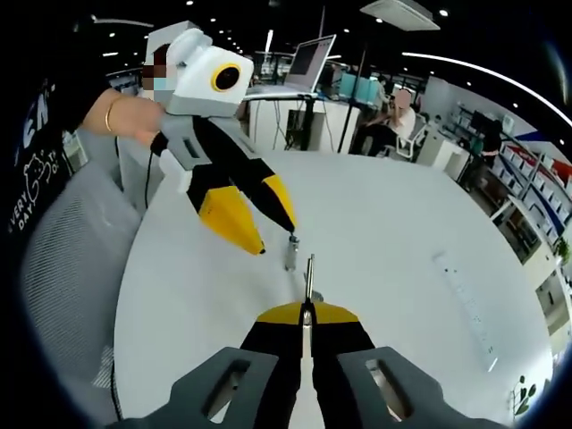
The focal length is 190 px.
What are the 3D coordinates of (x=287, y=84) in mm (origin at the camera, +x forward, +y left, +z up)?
(704, 49, 607)

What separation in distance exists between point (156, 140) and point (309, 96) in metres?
0.54

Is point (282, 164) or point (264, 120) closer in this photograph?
point (282, 164)

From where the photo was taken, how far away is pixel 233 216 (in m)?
0.11

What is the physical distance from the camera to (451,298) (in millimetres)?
245

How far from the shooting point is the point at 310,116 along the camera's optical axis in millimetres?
782

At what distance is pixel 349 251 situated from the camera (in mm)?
304

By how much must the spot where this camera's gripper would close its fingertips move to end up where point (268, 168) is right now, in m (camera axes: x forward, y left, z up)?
(0.035, 0.030, 0.105)

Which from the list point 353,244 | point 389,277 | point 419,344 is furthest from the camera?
point 353,244

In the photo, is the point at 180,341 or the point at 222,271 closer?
the point at 180,341

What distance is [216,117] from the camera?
5.88 inches

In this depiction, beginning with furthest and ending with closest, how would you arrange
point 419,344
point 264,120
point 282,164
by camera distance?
point 264,120 > point 282,164 > point 419,344

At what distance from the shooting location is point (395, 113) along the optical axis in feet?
6.64

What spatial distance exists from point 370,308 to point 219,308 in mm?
202

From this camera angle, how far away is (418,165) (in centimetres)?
71.5

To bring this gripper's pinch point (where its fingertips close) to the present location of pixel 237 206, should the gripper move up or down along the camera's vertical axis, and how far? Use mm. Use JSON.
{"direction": "up", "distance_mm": 70}

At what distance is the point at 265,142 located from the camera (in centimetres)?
186.2

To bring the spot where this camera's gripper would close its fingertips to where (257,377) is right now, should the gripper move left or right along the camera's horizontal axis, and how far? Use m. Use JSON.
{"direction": "left", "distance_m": 0.016}

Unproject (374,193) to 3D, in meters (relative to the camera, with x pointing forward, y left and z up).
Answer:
(0.453, -0.195, 0.064)

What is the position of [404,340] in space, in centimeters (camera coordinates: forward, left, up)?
(19.3, -14.8, -17.0)

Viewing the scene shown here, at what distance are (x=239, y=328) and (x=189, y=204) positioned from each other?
0.845 feet

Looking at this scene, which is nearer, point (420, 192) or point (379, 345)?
point (379, 345)

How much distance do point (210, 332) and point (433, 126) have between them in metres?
5.29

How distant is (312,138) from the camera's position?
7.133 feet

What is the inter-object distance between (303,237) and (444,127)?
5588 mm

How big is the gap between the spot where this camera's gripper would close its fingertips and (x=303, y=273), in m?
0.14

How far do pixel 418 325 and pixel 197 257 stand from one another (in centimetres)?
35.0
